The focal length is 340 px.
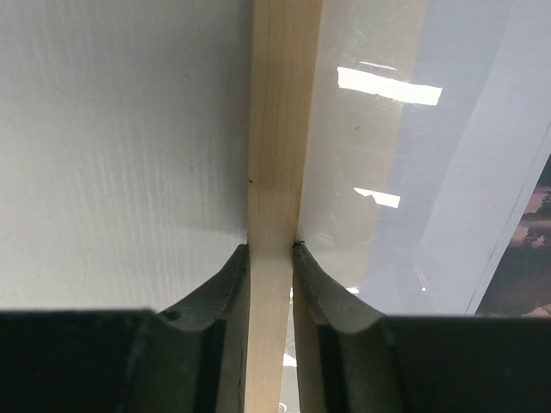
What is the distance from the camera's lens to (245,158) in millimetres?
142

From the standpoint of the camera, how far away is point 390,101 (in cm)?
13.0

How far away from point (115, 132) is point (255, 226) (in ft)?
0.224

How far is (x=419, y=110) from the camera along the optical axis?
0.131 metres

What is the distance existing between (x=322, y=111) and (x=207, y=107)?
0.045 meters

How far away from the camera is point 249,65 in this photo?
0.406ft

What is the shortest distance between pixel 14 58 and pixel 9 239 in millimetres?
86

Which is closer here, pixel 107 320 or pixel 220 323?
pixel 107 320

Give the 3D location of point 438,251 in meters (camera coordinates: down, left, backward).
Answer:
(0.020, -0.080, -0.165)

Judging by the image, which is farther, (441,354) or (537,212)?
(537,212)

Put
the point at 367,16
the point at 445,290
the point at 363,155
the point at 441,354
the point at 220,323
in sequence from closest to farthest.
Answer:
the point at 441,354 < the point at 220,323 < the point at 367,16 < the point at 363,155 < the point at 445,290

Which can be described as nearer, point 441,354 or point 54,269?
point 441,354

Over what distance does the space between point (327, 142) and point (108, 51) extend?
0.089 m

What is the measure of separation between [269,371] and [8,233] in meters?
0.149

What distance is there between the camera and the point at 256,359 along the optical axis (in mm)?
177

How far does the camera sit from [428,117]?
0.133 meters

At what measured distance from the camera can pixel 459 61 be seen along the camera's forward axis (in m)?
0.123

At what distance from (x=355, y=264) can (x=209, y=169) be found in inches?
3.36

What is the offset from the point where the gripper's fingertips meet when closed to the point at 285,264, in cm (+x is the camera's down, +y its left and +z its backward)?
(0.6, -0.5, -0.2)

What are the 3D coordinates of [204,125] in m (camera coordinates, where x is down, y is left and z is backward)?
(-0.034, 0.029, -0.134)

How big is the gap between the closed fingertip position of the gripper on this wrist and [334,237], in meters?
0.031

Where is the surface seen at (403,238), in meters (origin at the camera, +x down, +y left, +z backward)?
(0.013, -0.061, -0.161)

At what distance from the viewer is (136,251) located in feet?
0.538

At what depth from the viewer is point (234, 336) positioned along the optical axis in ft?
0.248

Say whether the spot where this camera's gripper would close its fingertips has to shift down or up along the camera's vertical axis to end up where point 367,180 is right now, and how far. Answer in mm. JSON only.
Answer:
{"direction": "up", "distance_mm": 31}

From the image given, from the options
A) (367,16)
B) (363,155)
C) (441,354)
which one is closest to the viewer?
(441,354)

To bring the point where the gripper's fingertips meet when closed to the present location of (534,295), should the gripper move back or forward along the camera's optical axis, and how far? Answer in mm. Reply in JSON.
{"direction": "forward", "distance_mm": 30}
